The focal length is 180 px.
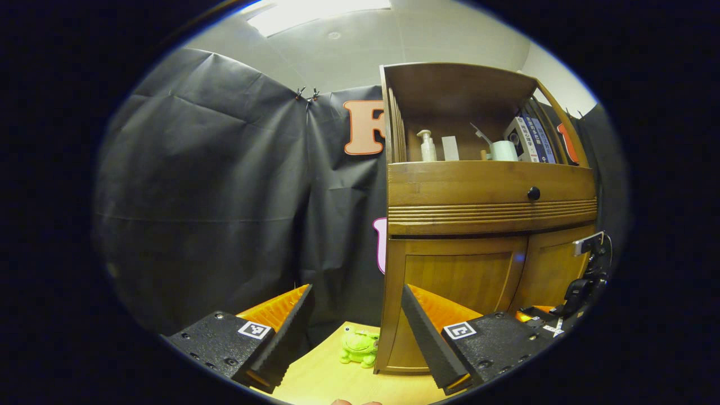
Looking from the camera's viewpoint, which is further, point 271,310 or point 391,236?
point 391,236

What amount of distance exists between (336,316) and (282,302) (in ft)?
2.861

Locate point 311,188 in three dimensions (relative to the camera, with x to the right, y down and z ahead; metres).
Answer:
(-0.208, -0.080, 0.760)

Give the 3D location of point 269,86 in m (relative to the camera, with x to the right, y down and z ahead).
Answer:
(-0.375, -0.559, 0.525)

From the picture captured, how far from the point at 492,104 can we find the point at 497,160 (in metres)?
0.347

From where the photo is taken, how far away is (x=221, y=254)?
0.354m

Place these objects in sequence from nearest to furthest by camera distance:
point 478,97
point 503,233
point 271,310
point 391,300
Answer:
point 271,310 → point 503,233 → point 391,300 → point 478,97

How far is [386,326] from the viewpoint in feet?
1.010

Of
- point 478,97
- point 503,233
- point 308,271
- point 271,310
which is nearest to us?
point 271,310

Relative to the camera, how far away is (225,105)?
36.0 cm

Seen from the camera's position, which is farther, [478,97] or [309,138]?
[309,138]

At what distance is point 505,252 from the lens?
0.236m

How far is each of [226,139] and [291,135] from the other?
32.2cm

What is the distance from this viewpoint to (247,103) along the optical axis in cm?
44.1

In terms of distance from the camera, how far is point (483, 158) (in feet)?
1.448

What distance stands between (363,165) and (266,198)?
17.89 inches

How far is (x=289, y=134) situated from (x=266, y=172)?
247 millimetres

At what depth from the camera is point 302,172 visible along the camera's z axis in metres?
0.694

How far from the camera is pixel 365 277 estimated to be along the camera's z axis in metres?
0.780

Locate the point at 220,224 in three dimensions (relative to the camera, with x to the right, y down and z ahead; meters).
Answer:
(-0.367, 0.059, 0.368)

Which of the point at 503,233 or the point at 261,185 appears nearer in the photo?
the point at 503,233

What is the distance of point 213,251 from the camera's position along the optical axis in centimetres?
33.5

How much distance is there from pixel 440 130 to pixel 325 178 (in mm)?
550
